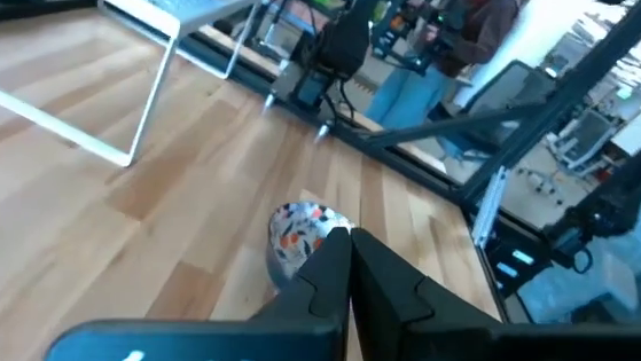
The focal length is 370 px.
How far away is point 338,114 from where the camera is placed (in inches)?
27.20

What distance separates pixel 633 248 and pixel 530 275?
1334 millimetres

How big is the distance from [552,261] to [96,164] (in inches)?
32.81

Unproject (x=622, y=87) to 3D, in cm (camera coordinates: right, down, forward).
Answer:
(327.1, -100.8, 399.8)

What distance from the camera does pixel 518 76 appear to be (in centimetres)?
279.4

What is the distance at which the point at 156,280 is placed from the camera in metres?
0.291

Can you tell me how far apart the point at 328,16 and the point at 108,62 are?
1.280 m

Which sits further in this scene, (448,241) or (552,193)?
(552,193)

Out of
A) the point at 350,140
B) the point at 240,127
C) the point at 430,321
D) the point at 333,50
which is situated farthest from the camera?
the point at 350,140

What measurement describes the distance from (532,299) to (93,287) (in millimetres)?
2040

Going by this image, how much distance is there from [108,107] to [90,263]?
21.8 centimetres

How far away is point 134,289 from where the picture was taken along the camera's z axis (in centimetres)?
27.6

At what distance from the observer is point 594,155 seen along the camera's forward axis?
12.973 ft

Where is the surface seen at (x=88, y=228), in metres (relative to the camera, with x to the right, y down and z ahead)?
(-0.185, 0.038, 0.294)

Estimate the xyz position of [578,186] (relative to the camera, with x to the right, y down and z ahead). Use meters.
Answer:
(2.727, 0.060, 3.895)

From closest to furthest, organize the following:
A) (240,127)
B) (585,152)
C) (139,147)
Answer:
1. (139,147)
2. (240,127)
3. (585,152)

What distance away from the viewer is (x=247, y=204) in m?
0.416

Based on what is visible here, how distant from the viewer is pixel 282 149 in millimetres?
549

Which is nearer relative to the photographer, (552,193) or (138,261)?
(138,261)

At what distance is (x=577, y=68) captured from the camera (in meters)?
0.579

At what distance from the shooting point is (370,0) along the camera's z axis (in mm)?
579

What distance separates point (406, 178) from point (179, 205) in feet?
1.493

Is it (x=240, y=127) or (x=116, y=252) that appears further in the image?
(x=240, y=127)
